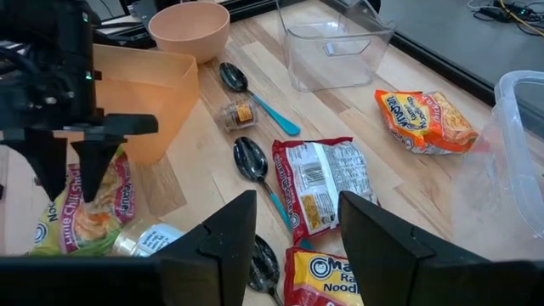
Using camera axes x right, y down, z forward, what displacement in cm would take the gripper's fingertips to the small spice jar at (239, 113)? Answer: (-5.8, -7.9, 30.0)
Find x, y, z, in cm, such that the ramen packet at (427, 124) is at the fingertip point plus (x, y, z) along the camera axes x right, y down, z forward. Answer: (19.8, -5.8, 25.7)
